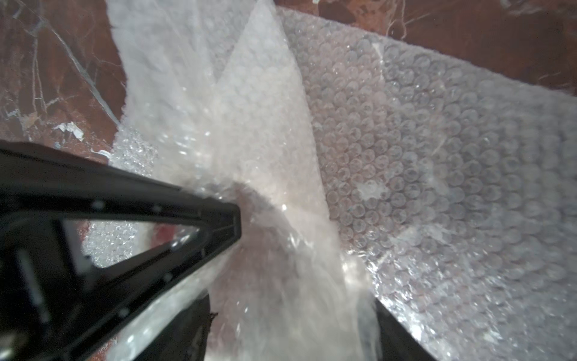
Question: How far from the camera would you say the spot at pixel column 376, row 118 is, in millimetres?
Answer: about 153 millimetres

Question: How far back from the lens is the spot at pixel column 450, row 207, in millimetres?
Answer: about 141 millimetres

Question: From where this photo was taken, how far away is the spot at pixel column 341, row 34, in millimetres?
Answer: about 159 millimetres

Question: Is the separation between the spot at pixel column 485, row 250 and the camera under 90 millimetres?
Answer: no

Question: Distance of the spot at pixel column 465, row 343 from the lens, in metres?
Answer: about 0.140 metres

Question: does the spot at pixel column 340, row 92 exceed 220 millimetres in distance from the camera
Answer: no

